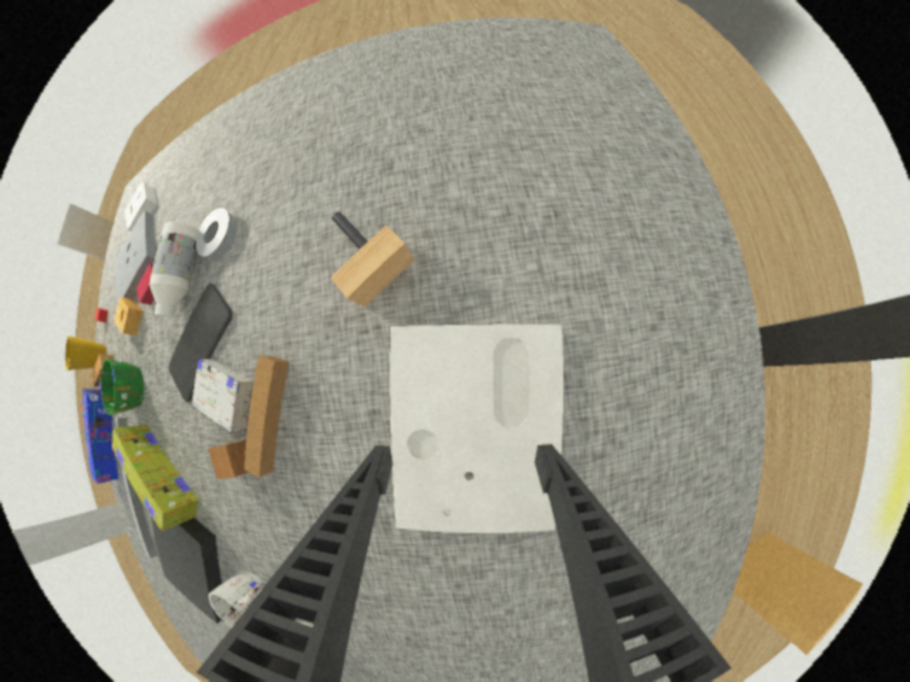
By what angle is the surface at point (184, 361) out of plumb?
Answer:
90°.
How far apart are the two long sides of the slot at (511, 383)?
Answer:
3 cm.
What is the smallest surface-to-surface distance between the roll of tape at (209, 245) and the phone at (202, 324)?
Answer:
3 cm.
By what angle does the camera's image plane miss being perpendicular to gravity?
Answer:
7°.
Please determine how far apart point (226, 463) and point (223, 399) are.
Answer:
7 cm.
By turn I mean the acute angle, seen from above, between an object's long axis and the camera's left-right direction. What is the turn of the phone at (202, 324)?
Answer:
50°.
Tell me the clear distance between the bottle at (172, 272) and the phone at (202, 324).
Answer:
2 cm.
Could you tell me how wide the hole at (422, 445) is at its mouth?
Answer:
3 cm.
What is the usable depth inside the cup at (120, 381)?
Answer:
6 cm.
